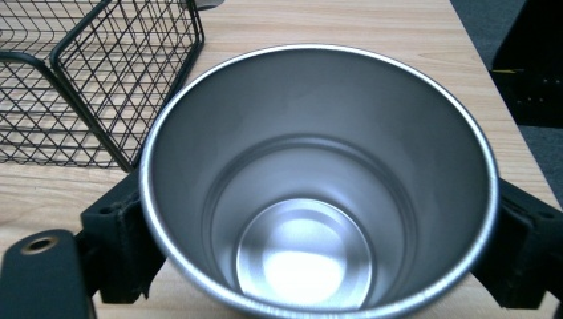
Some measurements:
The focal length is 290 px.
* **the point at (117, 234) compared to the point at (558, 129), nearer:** The point at (117, 234).
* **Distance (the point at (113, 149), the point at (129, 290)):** 4 inches.
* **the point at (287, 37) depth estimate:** 10 inches.
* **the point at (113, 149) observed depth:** 6 inches.
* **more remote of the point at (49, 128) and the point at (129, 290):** The point at (49, 128).
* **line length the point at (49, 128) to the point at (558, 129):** 50 inches.
